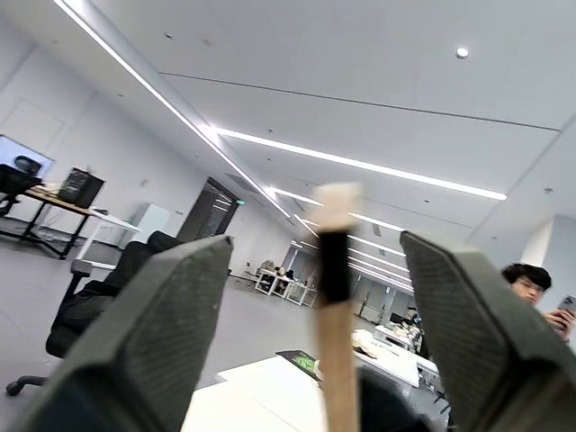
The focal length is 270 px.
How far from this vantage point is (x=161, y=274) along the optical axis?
0.208 ft

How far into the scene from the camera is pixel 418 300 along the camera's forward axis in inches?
3.37

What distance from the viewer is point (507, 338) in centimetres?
5.0

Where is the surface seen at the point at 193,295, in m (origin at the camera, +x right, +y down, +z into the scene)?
(-0.028, 0.017, 0.071)

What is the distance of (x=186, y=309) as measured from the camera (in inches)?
2.69

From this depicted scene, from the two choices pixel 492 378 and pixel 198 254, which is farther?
pixel 198 254

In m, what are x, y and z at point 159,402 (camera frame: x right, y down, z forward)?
(-0.031, 0.039, 0.061)

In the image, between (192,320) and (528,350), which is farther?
(192,320)

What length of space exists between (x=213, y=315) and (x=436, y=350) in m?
0.064

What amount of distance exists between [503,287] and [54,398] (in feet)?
0.294

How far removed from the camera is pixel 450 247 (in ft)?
0.236

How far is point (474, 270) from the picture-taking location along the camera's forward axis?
6.4 centimetres

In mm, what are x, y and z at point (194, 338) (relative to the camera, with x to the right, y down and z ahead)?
(-28, 29, 72)

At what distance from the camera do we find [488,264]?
2.57 inches

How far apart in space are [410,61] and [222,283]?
2.456 metres

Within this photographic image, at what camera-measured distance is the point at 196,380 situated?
74 mm

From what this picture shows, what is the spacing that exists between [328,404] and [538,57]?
2422mm

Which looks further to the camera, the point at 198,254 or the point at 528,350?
the point at 198,254

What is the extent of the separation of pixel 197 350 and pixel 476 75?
250.1 cm

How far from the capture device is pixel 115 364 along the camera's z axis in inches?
1.98
